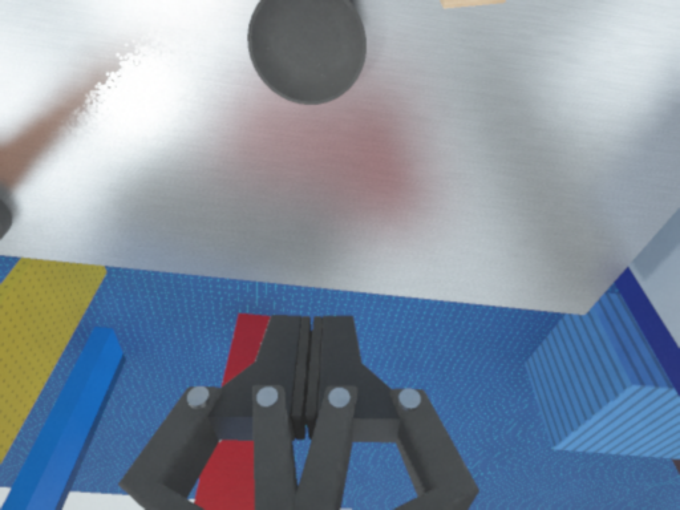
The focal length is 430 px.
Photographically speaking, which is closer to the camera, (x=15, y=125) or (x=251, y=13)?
(x=251, y=13)

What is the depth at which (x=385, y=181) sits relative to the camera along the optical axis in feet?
1.381

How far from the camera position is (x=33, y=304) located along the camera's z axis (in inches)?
52.60

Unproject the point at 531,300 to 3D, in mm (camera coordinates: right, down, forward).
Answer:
(243, 58, 544)

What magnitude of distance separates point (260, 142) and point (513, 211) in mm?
263

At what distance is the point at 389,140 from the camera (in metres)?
0.389

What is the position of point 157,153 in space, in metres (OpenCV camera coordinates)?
(-0.172, -0.096, 0.404)

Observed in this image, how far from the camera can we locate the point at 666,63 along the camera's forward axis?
336 mm

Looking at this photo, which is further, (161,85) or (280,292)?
(280,292)

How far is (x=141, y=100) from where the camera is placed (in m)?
0.368

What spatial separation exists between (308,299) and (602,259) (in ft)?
4.908

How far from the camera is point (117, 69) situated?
35.0 cm

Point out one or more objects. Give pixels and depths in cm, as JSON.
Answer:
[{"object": "bowl", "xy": [307, 48], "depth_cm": 33.1}]

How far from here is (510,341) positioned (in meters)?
2.104

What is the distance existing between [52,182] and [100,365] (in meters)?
1.868

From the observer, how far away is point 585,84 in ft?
1.147

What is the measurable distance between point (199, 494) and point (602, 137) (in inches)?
61.65

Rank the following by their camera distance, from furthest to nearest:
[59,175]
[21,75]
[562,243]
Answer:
[562,243] > [59,175] > [21,75]
